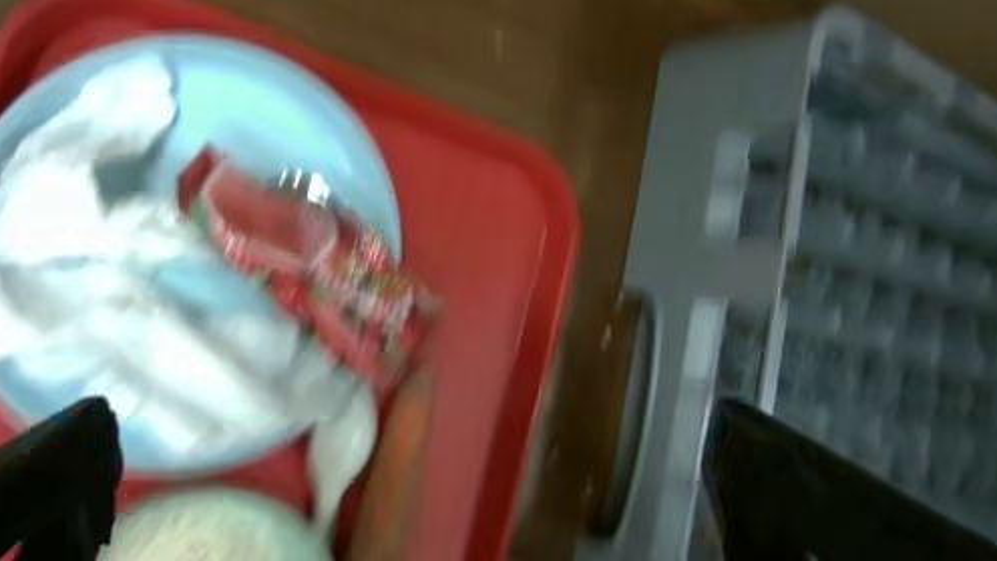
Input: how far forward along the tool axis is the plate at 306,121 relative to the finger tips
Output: 0.224 metres.
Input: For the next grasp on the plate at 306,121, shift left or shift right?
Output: Left.
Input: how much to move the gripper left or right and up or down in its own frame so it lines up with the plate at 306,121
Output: Left by 0.052 metres / down by 0.030 metres.
